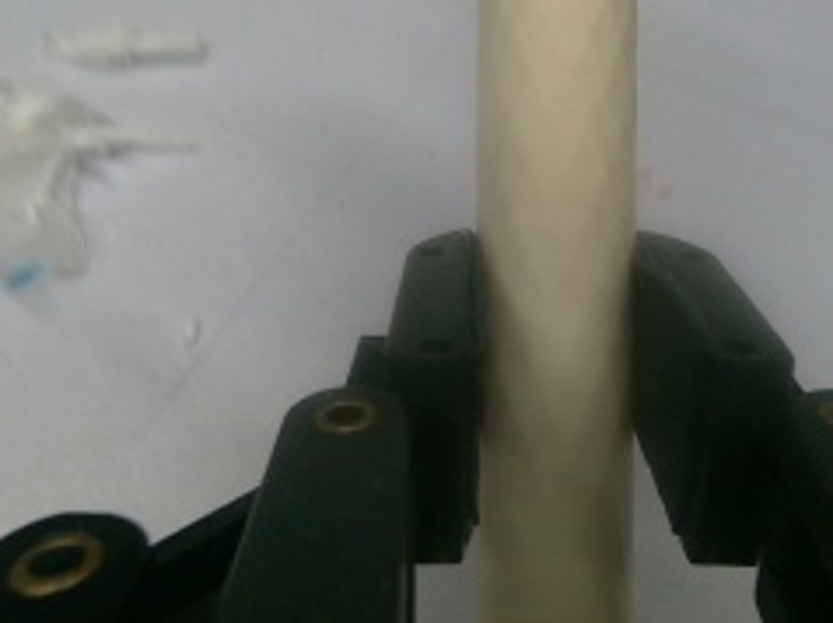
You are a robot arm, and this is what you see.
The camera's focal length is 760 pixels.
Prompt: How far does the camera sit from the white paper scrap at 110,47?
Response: The white paper scrap at 110,47 sits about 19.3cm away.

